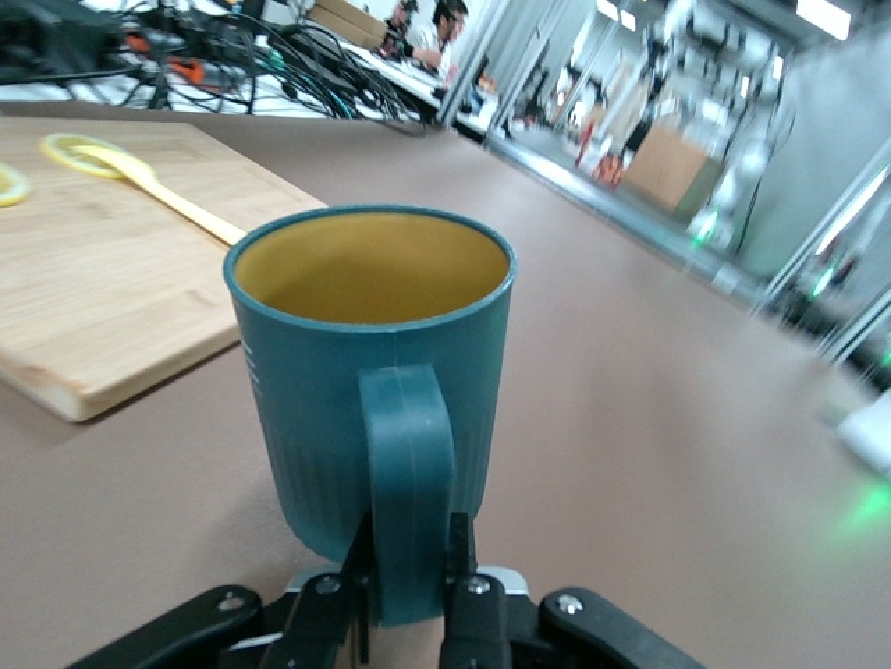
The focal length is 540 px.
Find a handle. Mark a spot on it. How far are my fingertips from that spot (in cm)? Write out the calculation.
Where the fingertips would meet: pixel (416, 544), depth ≈ 16.4 cm
Handle: pixel (407, 474), depth ≈ 10.8 cm
Ahead = object depth − fingertip depth = 10.8 − 16.4 = -5.6 cm
Right of the fingertips ≈ 0.2 cm
Down from the fingertips ≈ -3.5 cm
Straight-line distance = √(ahead² + right² + down²) = √((-5.6)² + 0.2² + (-3.5)²) = 6.6 cm
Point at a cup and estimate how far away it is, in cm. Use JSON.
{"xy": [348, 363], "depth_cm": 11.6}
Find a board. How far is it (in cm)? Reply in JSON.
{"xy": [82, 293], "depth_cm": 26.1}
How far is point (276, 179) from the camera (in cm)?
49.6
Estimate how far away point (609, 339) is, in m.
0.625
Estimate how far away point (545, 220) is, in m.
0.993
